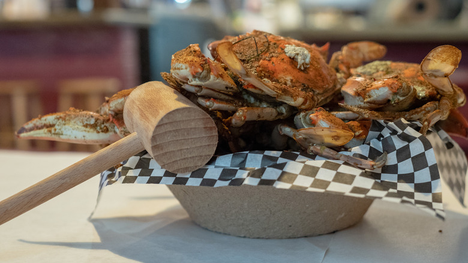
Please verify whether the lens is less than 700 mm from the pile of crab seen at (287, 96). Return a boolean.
True
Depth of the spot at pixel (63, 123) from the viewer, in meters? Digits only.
0.459
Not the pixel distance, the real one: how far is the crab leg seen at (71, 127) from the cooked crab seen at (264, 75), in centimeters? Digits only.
14.9
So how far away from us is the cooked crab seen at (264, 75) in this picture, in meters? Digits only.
0.435
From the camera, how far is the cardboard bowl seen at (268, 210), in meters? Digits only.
0.434
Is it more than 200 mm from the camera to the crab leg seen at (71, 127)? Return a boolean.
True
